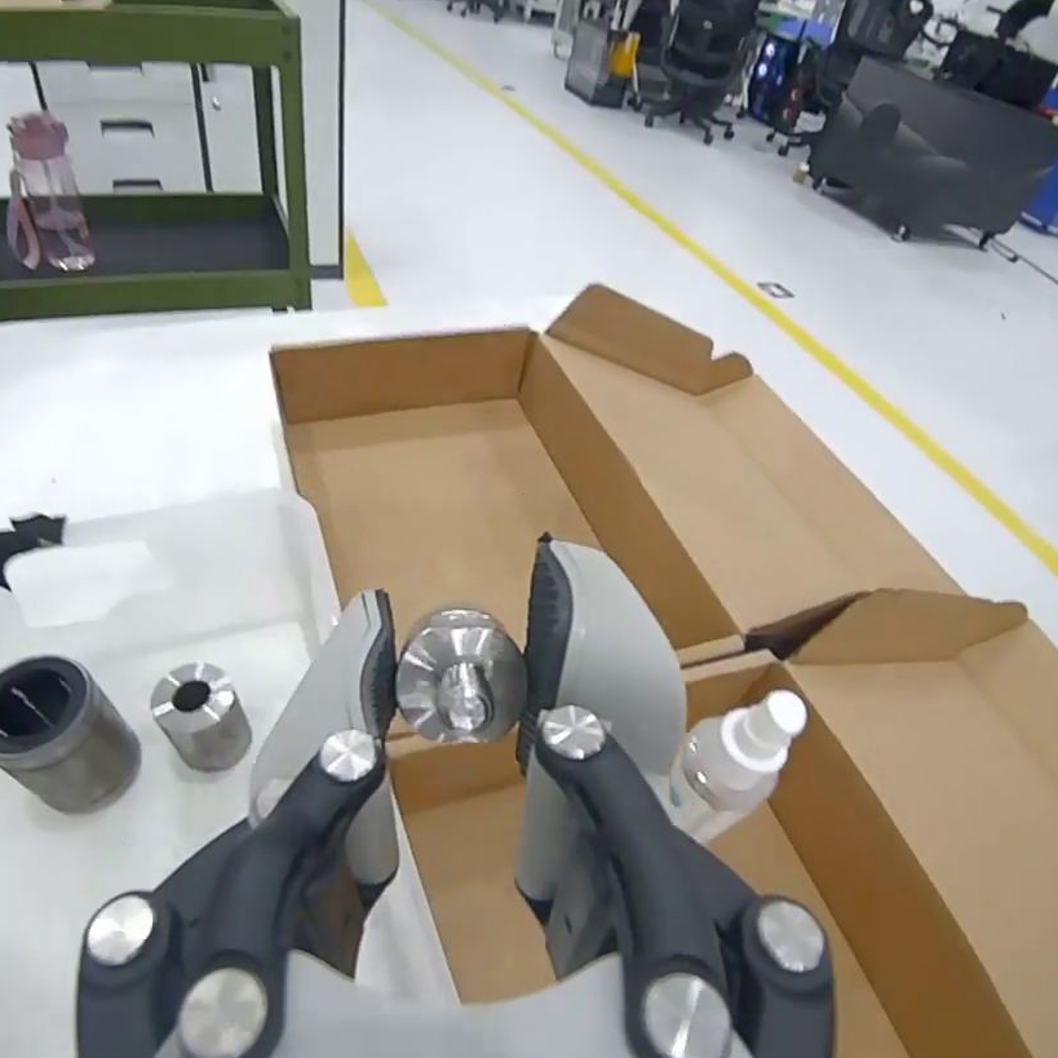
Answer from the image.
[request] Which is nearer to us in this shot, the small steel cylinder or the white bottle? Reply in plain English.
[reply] Looking at the small steel cylinder and the white bottle, what sits nearer the lens is the white bottle.
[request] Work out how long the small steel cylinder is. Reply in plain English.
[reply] The true length of the small steel cylinder, not its pixel size, is 6.2 cm.
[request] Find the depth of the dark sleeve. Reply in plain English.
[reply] The estimated depth of the dark sleeve from the camera is 26.1 cm.
